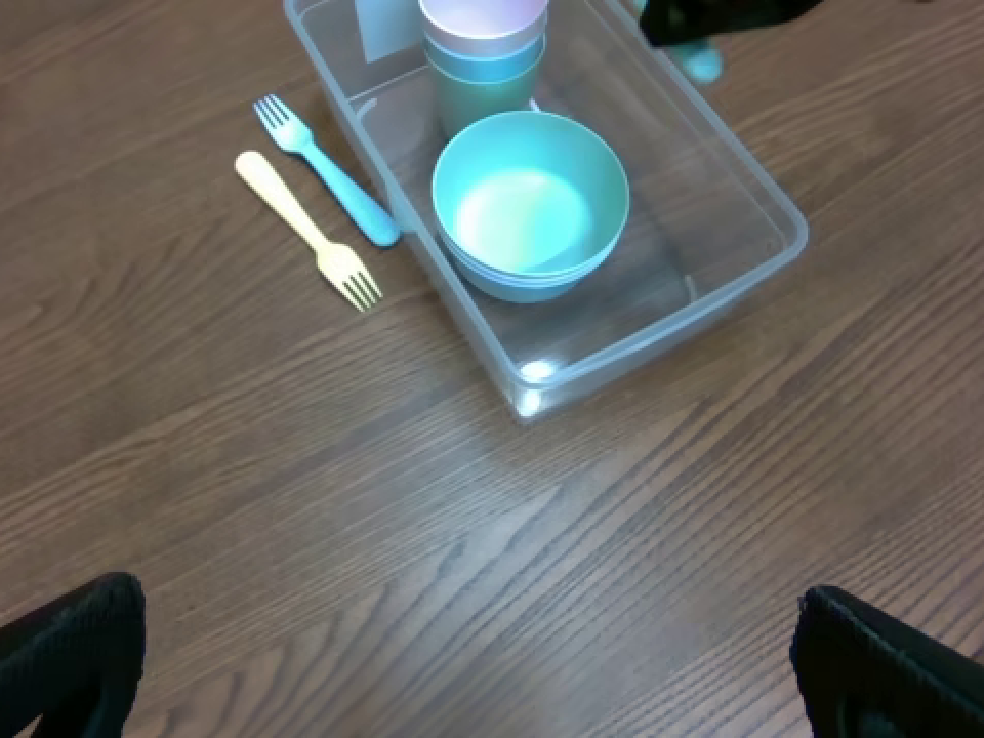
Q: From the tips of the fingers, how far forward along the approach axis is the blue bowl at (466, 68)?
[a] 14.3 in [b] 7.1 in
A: [a]
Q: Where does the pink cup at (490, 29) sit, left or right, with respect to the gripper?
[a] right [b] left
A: [a]
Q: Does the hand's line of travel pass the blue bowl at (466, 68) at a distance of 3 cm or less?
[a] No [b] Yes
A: [a]
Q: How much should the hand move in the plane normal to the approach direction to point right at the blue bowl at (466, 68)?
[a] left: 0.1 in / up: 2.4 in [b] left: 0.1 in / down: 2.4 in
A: [a]
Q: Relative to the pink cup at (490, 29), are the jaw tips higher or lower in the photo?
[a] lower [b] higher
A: [a]
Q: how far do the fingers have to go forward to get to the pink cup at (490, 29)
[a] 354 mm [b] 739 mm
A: [a]
